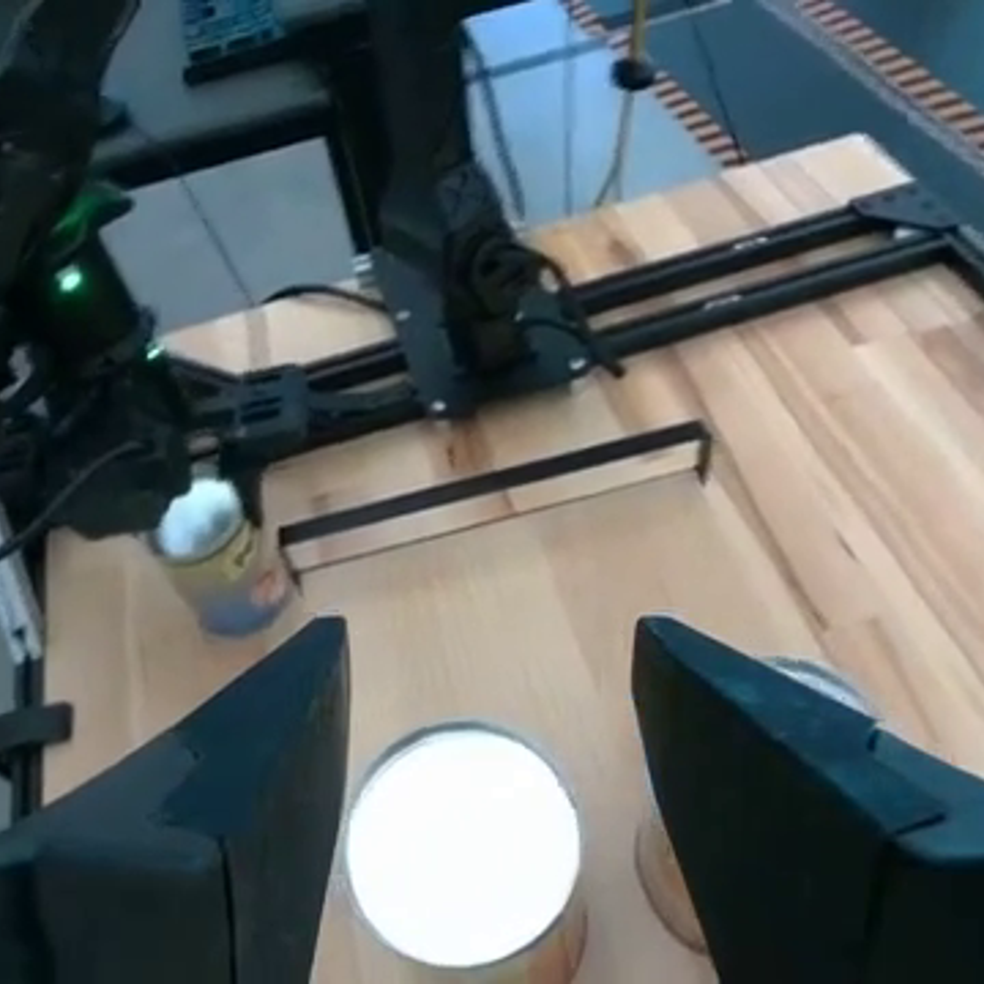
the can at (463, 837) distance along gripper axis (metres): 0.106
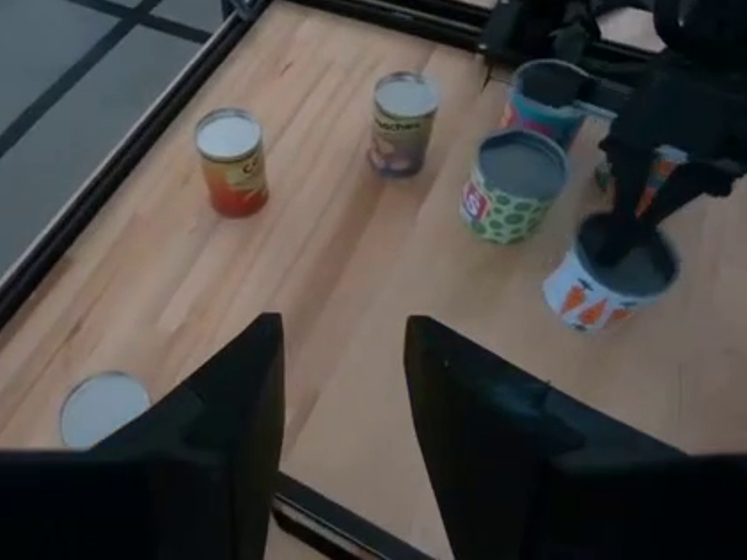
the carrot-labelled can at (611, 270) distance along gripper axis (metres): 0.234
